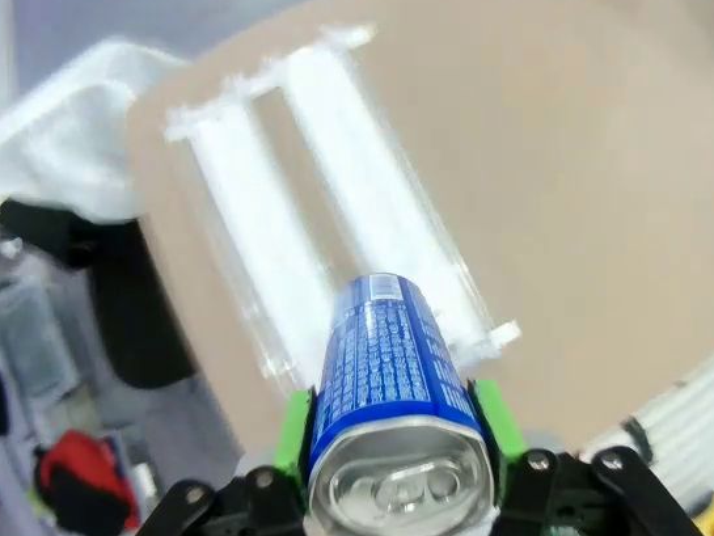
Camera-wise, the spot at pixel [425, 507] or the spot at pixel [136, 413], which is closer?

the spot at pixel [425, 507]

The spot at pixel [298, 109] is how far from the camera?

approximately 19.3 inches

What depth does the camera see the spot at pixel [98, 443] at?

approximately 49.4 inches

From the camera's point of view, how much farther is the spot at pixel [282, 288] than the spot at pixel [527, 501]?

approximately 15.6 inches

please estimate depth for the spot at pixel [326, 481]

approximately 4.2 inches

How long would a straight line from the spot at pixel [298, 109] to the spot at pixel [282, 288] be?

approximately 7.6 inches

